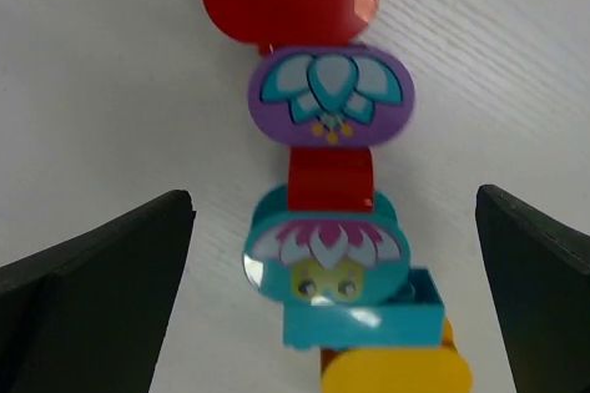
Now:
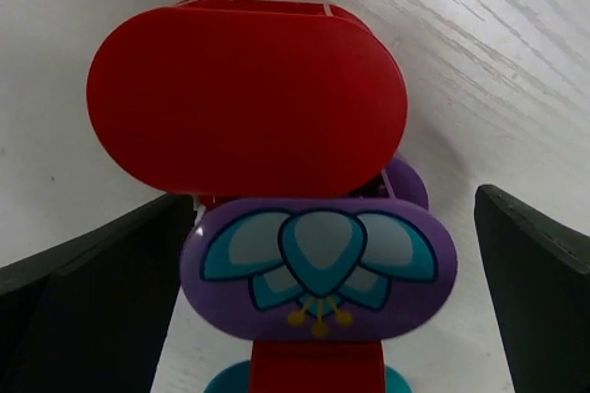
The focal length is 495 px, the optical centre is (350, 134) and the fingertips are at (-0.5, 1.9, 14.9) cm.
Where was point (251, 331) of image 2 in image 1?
[290, 139]
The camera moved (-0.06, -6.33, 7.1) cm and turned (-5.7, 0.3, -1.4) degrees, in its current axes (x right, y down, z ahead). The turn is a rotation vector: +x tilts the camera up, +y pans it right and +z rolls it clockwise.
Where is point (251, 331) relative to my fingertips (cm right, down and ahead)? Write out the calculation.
In image 1: (290, 139)
Lens distortion: small
Without the rotation = (290, 139) rotated by (5.7, -0.3, 1.4) degrees = (288, 88)
Parallax in y = 88 - 331 = -243 px
Pixels from centre = 88 - 134 = -46 px
Depth = (focal length * move down - pixels from centre * move ahead) / parallax = (495 * (-6.33) - (-46) * 7.1) / (-243) = (-3133.35 - (-326.6)) / (-243) = -2806.75 / (-243) = 11.6 cm
Right of the camera = (x - centre x) * depth / focal length = (251 - 350) * 11.6 / 495 = -2.3 cm
Down from the camera = (y - centre y) * depth / focal length = (331 - 134) * 11.6 / 495 = 4.6 cm
Offset = (right, down, depth) - fingertips = (-2.3, 4.6, 11.6) - (-0.5, 1.9, 14.9) = (-1.8, 2.7, -3.3) cm
Between the fingers? maybe
